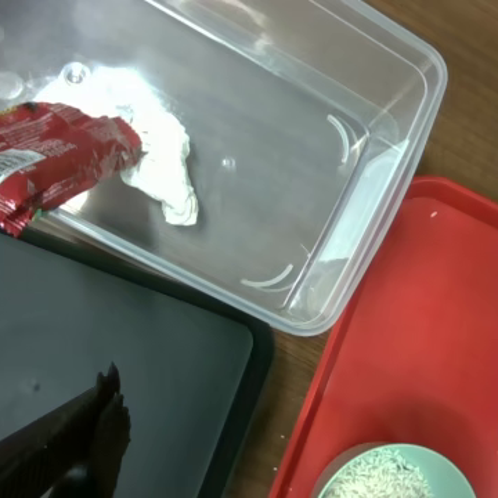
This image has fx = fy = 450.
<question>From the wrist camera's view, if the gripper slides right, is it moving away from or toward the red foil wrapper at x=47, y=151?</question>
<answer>away from</answer>
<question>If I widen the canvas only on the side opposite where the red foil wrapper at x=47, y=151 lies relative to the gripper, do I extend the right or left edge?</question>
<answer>right</answer>
